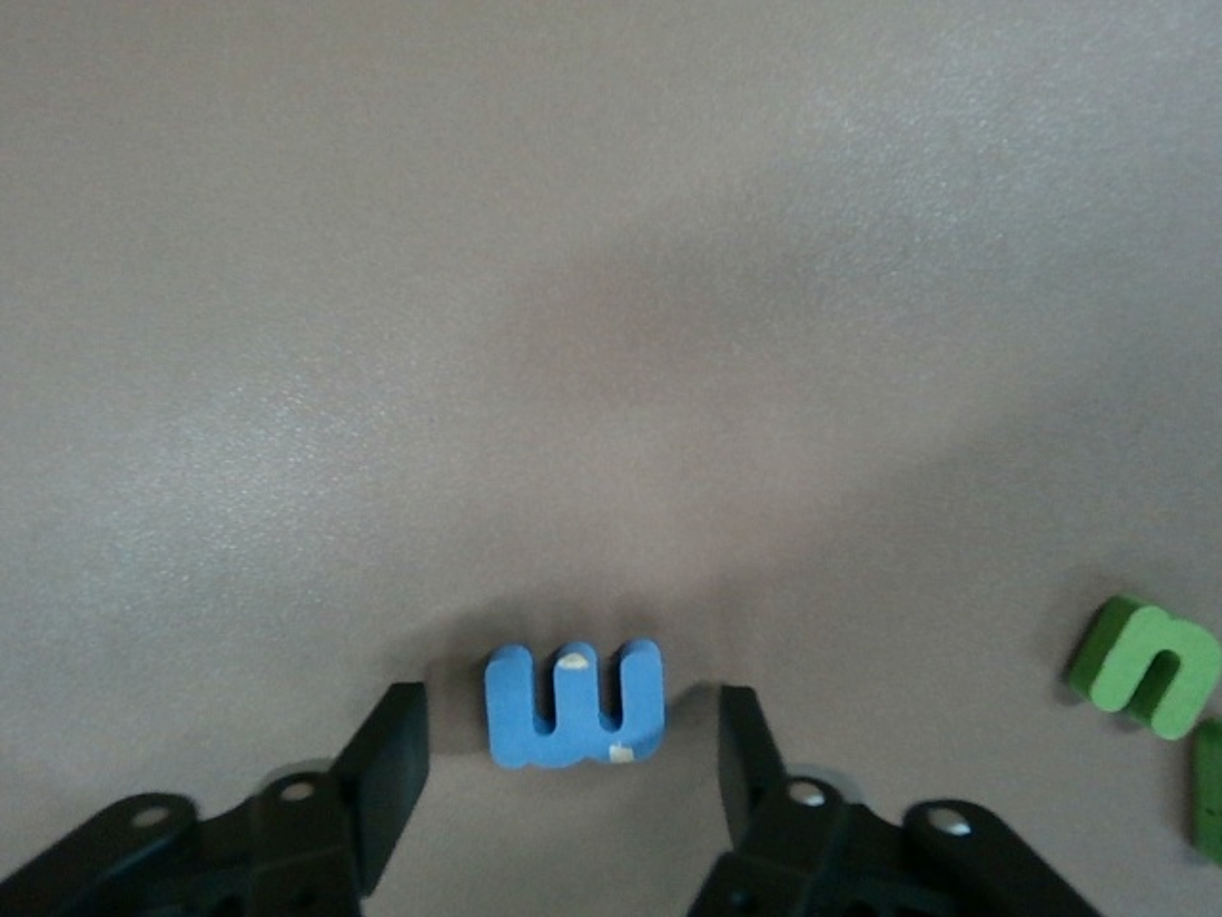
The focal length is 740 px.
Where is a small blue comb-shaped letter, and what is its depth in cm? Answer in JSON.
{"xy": [583, 730], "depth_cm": 15.1}
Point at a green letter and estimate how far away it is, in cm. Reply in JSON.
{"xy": [1148, 663], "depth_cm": 14.9}
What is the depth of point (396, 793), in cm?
13.6
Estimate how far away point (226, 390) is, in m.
0.15
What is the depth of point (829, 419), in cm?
15.1
